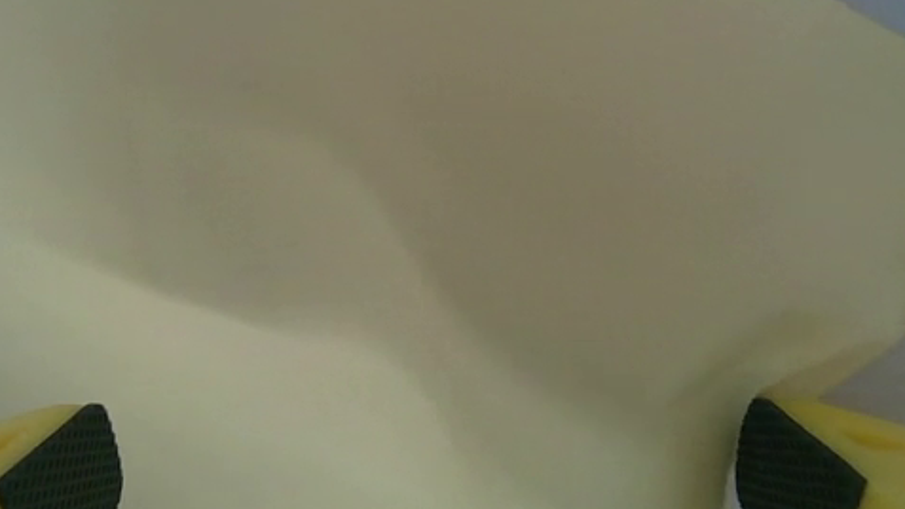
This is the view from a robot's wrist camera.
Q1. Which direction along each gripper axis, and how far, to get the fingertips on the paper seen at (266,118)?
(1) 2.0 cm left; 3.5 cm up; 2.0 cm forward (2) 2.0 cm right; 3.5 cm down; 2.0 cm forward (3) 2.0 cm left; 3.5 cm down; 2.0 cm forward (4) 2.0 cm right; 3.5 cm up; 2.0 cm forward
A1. (1)

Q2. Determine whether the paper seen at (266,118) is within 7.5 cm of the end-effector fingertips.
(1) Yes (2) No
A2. (1)

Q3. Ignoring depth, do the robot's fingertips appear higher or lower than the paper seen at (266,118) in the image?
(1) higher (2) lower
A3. (2)

